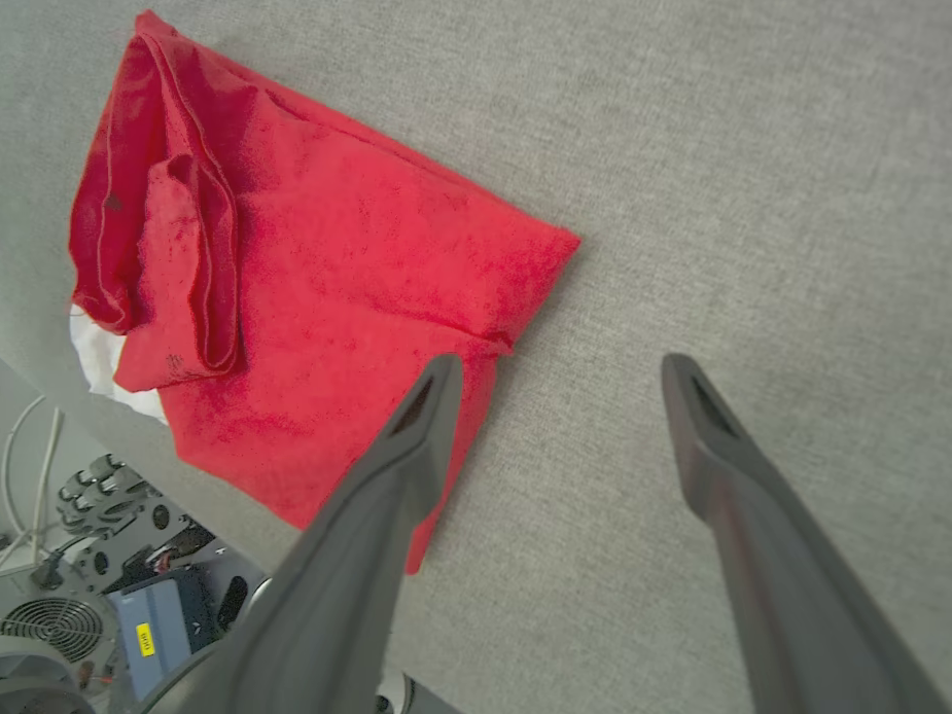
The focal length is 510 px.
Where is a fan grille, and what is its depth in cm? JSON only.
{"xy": [53, 613], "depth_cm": 65.4}
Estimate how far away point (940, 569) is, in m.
0.156
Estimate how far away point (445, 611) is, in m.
0.207
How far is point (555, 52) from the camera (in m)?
0.198
